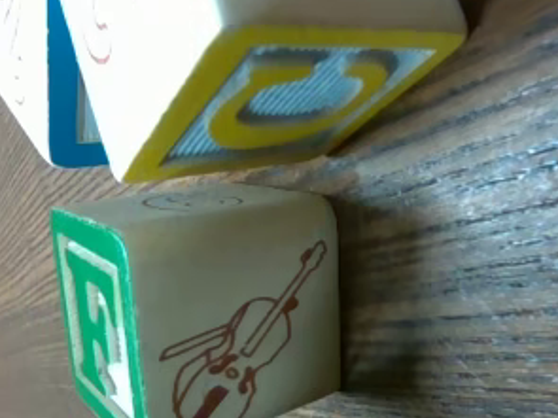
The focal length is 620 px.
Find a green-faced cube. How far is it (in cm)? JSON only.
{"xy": [199, 271], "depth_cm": 7.3}
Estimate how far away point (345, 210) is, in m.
0.083
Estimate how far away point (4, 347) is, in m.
0.321
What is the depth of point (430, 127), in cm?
6.8
